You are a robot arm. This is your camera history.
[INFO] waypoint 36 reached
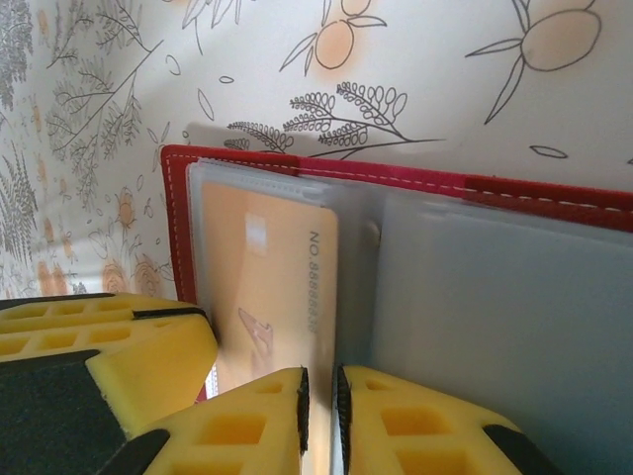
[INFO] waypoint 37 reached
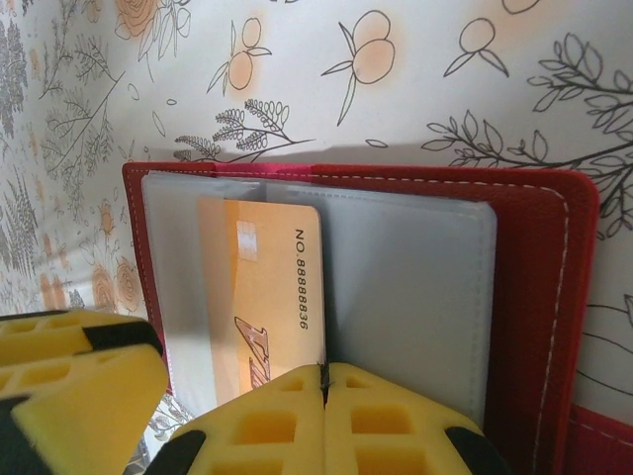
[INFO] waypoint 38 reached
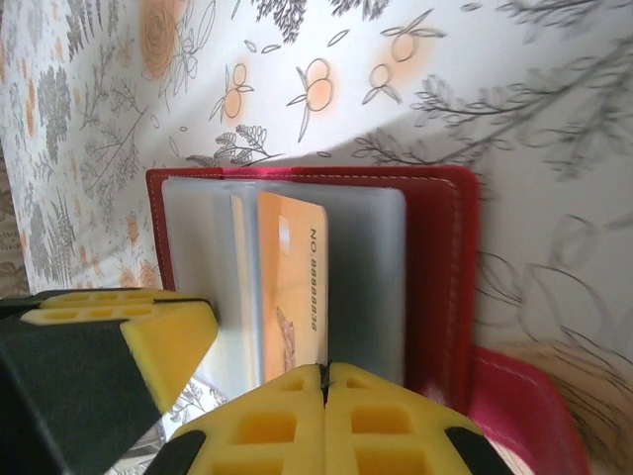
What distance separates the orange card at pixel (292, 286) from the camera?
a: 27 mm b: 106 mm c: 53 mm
b: 106 mm
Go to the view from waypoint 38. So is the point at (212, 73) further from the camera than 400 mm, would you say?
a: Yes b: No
b: No
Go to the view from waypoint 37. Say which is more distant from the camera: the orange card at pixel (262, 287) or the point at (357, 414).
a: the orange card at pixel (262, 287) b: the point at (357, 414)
a: the orange card at pixel (262, 287)
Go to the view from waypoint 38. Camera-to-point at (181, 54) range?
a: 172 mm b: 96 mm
a: 172 mm
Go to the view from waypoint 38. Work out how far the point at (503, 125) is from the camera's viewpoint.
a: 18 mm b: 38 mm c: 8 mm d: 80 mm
d: 80 mm
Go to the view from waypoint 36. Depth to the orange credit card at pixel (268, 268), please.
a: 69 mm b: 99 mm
b: 99 mm
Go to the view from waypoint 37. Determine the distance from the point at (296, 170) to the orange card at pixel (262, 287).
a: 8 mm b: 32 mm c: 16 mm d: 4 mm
b: 32 mm
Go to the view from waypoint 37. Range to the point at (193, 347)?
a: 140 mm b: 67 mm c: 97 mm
a: 140 mm
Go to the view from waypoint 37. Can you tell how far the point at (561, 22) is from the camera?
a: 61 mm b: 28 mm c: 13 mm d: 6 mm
a: 61 mm
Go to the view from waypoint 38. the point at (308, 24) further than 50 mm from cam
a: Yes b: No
a: Yes
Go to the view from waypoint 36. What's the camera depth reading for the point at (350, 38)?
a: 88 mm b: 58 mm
a: 88 mm
